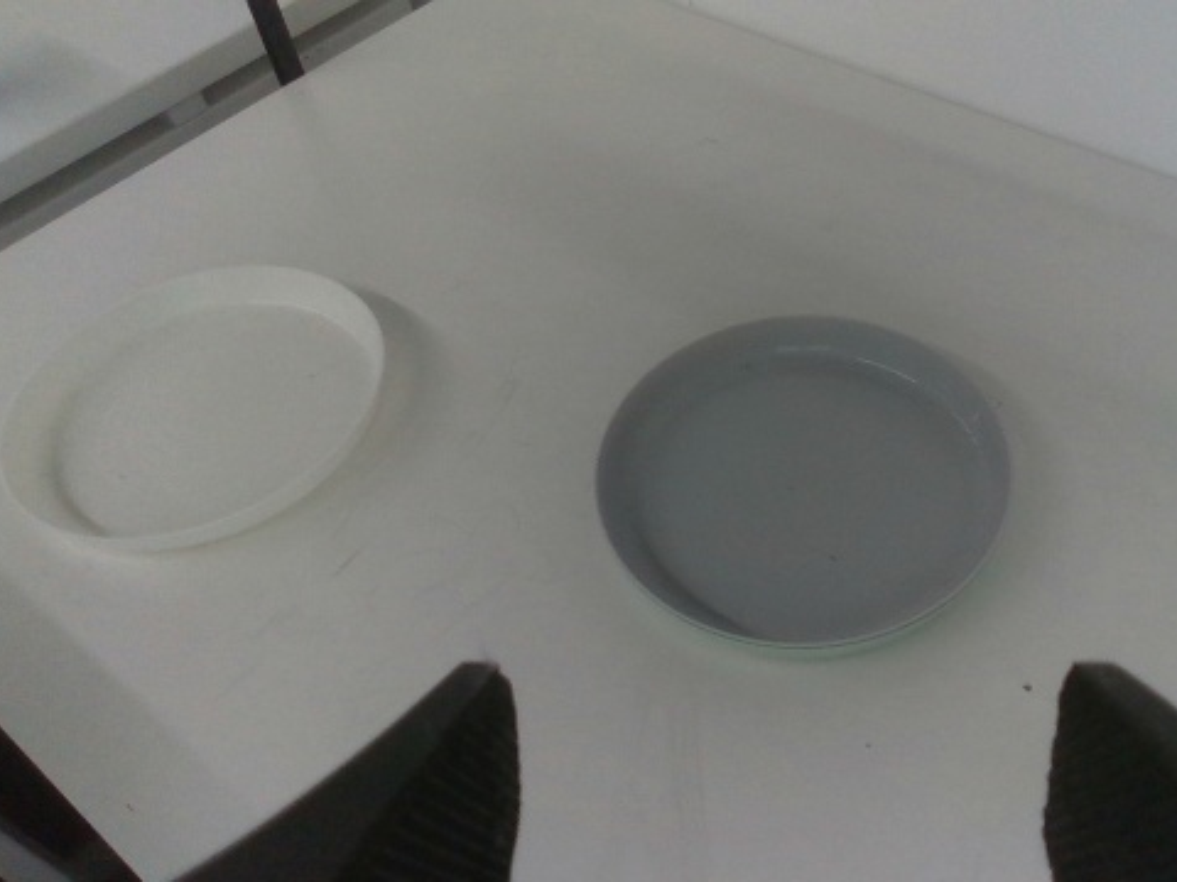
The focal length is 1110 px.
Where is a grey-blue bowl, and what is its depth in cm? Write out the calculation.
Position in the image: (800, 478)
Opposite edges: (597, 482), (1009, 482)
Size in pixels = 1009 − 597 = 412 px
Actual size ≈ 18.5 cm
Distance = focal length × actual size / size in pixels = 1110 × 18.5 / 412 = 49.8 cm
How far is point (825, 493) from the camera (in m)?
0.505
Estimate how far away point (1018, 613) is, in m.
0.462
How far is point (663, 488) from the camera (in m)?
0.516
